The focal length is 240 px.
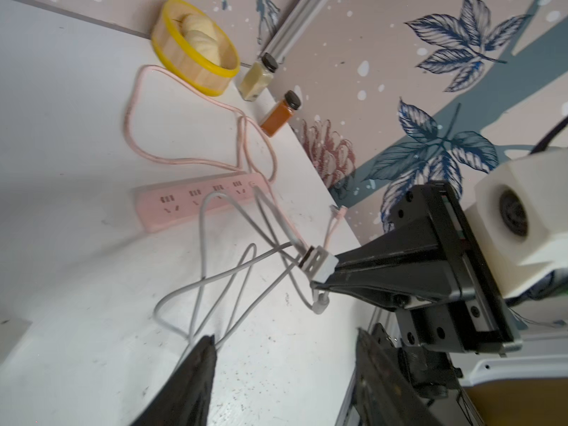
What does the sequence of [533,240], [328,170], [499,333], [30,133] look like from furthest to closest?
[328,170], [30,133], [499,333], [533,240]

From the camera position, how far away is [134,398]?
8.89 inches

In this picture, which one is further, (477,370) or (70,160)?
(477,370)

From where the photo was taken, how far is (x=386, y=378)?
0.230ft

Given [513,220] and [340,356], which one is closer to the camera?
[513,220]

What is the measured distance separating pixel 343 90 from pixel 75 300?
712mm

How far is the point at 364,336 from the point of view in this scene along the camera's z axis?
0.091 meters

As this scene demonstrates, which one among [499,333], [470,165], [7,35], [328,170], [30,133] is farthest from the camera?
[328,170]

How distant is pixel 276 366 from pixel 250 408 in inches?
2.33

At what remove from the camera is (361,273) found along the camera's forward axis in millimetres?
152

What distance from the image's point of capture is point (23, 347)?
0.632ft

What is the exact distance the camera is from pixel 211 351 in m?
0.090

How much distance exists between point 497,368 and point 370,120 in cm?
55.5

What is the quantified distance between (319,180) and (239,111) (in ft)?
0.950

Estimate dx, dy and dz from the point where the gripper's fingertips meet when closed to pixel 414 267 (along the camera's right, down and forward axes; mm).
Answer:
(80, -18, 50)

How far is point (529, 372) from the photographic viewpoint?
33.8 cm

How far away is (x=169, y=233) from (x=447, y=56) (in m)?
0.678

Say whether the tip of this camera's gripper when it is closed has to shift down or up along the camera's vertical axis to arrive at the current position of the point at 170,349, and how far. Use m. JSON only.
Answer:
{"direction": "down", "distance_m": 0.091}

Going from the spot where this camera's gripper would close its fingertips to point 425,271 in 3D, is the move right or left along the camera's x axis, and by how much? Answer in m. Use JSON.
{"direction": "right", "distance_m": 0.085}

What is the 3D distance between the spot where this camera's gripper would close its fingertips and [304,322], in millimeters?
346

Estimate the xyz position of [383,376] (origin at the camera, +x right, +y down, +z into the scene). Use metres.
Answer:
(0.029, 0.044, 0.071)

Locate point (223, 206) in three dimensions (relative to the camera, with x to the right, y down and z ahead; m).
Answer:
(-0.093, -0.010, 0.368)

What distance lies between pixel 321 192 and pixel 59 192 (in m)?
0.545

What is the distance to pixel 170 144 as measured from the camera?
38.0 centimetres

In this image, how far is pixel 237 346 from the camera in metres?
0.316

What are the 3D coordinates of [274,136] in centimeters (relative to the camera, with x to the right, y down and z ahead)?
(-2.4, -18.7, 62.2)

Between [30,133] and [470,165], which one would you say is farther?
[470,165]
